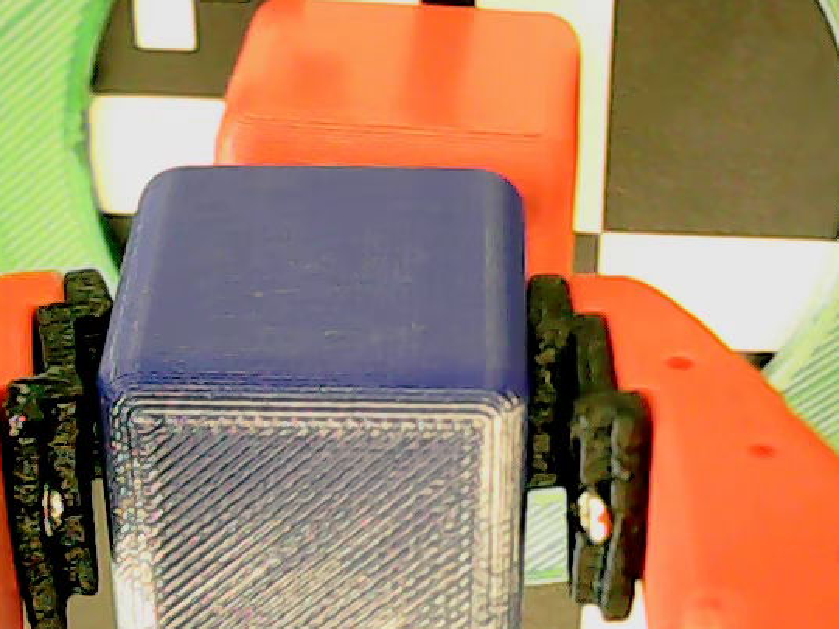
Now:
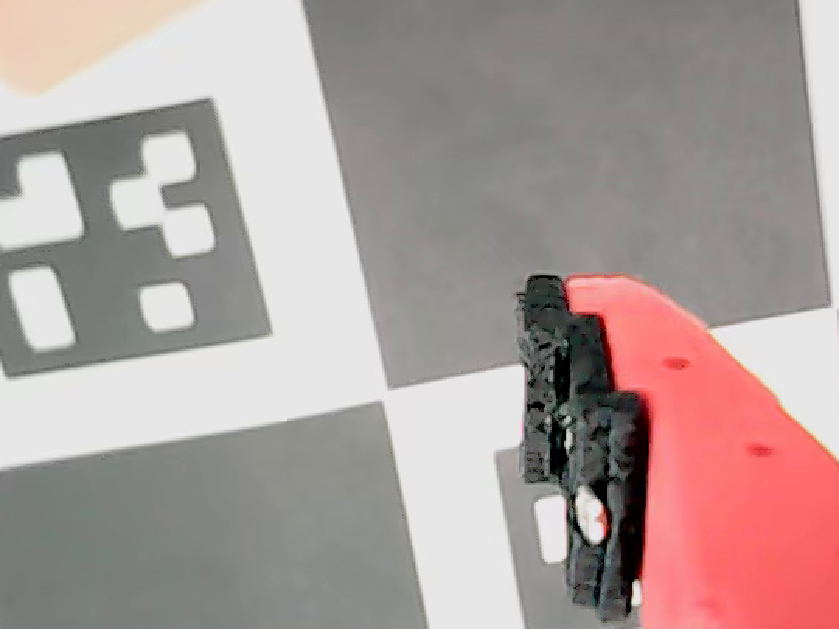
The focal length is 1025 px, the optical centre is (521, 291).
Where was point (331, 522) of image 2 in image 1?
out of view
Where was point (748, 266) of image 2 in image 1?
out of view
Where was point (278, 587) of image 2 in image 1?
out of view
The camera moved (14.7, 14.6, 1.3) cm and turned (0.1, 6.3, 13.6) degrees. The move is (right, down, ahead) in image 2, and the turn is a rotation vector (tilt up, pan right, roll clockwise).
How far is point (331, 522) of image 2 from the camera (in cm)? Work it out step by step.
Same point in image 1: out of view, so can't triangulate
Depth by eye: about 18.1 cm
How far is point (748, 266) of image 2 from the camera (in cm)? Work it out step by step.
Same point in image 1: out of view, so can't triangulate
Depth by eye: about 17.3 cm
